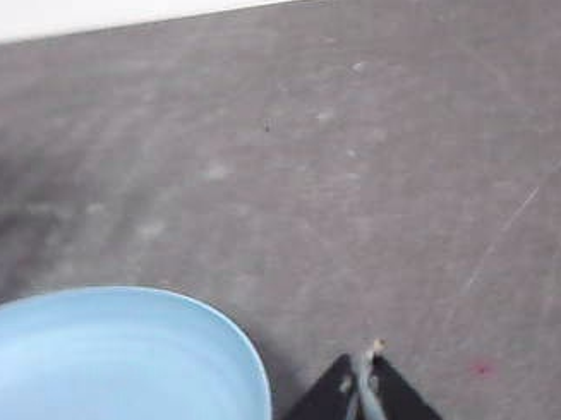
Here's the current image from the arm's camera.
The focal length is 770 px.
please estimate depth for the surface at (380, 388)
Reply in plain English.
The estimated depth of the surface at (380, 388) from the camera is 11.4 centimeters.
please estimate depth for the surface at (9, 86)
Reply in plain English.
The estimated depth of the surface at (9, 86) from the camera is 72.0 centimeters.
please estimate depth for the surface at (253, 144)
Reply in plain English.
The estimated depth of the surface at (253, 144) from the camera is 51.1 centimeters.
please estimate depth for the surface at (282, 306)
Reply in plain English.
The estimated depth of the surface at (282, 306) from the camera is 35.7 centimeters.
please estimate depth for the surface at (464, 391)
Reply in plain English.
The estimated depth of the surface at (464, 391) from the camera is 28.5 centimeters.
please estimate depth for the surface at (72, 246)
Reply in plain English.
The estimated depth of the surface at (72, 246) from the camera is 45.0 centimeters.
